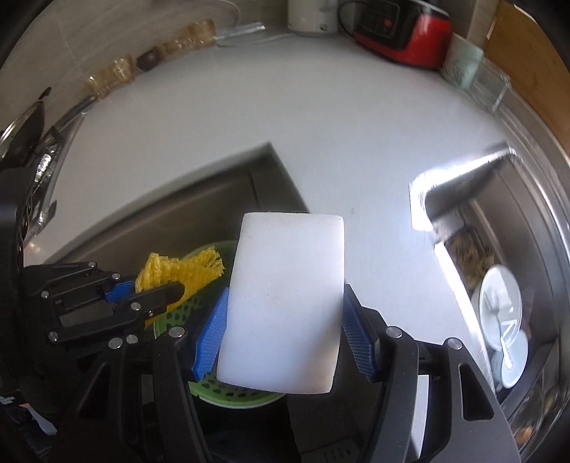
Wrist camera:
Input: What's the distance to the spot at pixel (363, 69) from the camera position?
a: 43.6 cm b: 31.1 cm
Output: b
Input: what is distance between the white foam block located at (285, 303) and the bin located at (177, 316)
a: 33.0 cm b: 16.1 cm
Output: a
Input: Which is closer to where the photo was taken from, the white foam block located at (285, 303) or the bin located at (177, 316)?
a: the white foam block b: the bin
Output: a
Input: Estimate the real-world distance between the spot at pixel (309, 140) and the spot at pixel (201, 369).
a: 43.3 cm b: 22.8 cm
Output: b
